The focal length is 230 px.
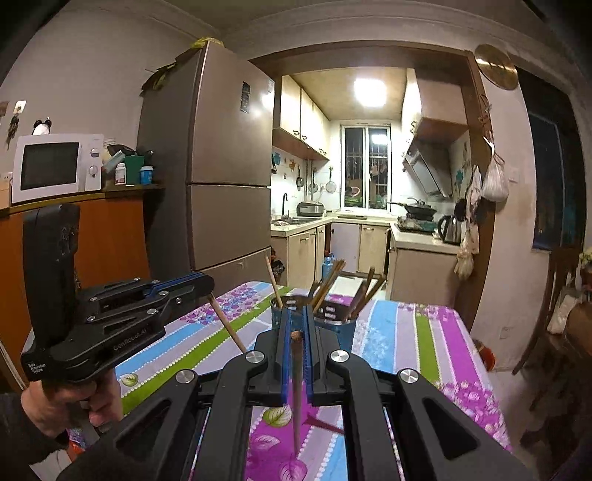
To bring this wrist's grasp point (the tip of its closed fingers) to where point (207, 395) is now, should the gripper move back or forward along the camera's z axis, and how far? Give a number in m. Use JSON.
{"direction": "back", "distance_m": 0.071}

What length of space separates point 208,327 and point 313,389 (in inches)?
21.47

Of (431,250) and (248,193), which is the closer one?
(248,193)

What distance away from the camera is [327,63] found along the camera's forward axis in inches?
47.47

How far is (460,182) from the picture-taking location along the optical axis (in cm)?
141.4

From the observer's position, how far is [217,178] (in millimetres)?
882

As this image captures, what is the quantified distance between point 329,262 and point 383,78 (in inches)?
86.81

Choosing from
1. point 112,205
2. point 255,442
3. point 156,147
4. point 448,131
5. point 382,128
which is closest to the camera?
point 255,442

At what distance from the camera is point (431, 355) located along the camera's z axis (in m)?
0.402

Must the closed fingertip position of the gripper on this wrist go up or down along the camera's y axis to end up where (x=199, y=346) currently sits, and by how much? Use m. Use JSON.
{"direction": "down", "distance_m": 0.176}

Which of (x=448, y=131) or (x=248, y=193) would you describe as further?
(x=448, y=131)

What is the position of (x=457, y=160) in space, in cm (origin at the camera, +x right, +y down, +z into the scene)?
(136.2, -77.2, 144.1)

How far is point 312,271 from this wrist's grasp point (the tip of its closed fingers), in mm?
2276

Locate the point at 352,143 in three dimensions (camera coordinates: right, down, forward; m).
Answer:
(0.891, -1.674, 3.172)

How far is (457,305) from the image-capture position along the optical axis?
4.178 ft

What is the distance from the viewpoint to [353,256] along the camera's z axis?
299.7cm

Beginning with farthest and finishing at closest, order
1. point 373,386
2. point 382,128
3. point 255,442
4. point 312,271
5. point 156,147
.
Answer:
point 382,128 → point 312,271 → point 156,147 → point 255,442 → point 373,386

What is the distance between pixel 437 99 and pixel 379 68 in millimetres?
781

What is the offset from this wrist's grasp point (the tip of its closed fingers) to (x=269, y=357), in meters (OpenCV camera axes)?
(-0.010, 0.003, -0.050)

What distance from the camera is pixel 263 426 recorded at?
261 mm

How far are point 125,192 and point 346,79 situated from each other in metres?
2.243

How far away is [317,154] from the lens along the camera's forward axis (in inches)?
111.62

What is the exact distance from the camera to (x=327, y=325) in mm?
325

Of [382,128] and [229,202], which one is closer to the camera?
[229,202]

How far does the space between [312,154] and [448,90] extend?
201.9 cm

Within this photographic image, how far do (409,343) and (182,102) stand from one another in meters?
1.187

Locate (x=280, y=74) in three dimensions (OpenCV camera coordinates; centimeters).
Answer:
(-11.2, -140.4, 139.7)
